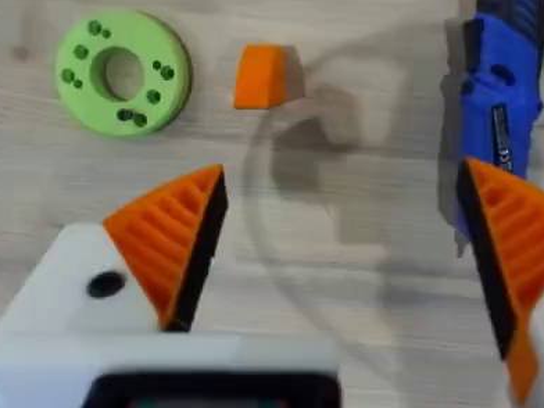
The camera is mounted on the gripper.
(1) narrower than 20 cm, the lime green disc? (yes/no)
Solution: Yes.
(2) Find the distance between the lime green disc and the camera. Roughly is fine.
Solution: 34 cm.
